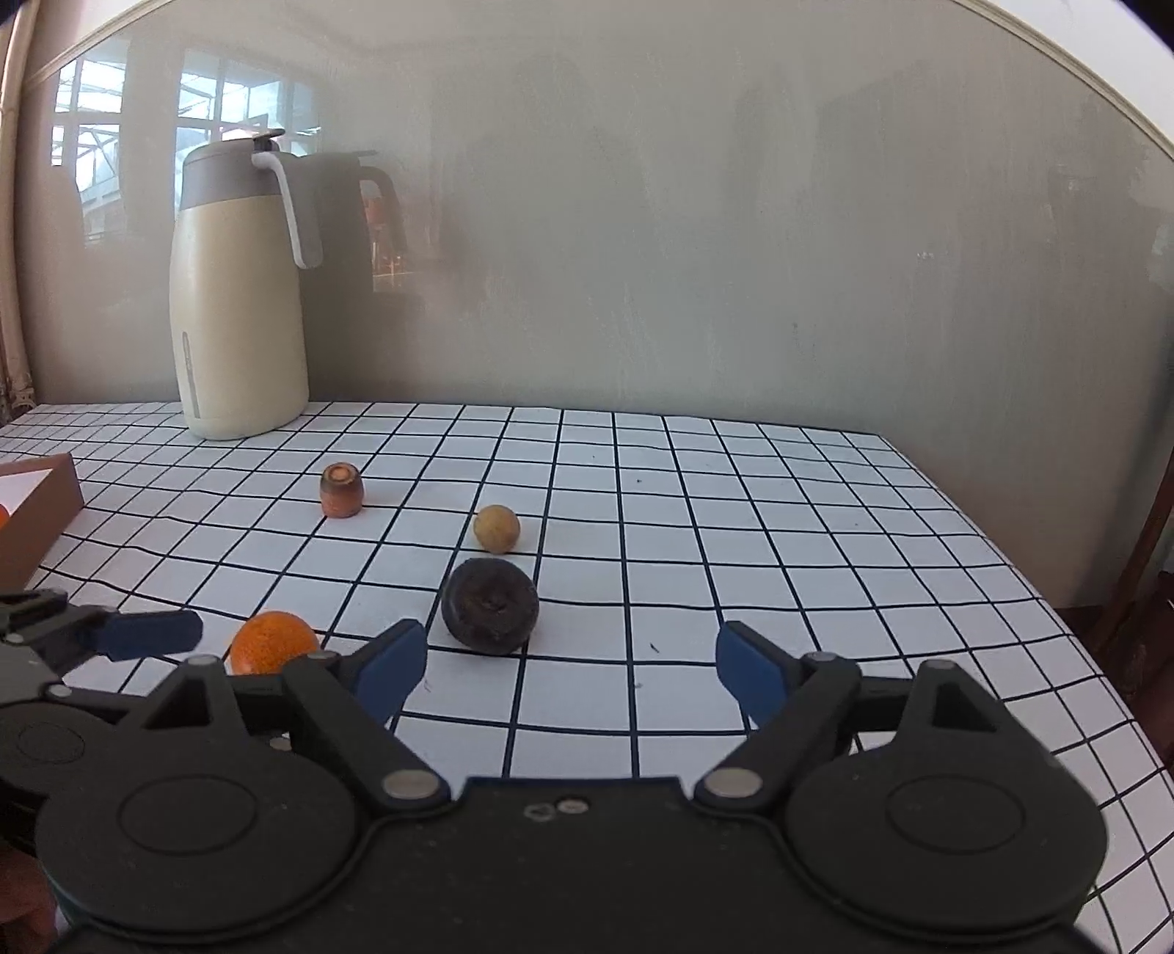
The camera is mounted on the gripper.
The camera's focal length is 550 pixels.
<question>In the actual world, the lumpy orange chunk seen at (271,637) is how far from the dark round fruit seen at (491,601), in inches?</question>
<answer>3.7 in</answer>
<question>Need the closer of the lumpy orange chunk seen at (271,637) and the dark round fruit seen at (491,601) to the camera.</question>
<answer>the lumpy orange chunk</answer>
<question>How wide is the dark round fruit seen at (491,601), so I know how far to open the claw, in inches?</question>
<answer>1.7 in</answer>
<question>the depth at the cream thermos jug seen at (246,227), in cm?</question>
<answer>35.5 cm</answer>
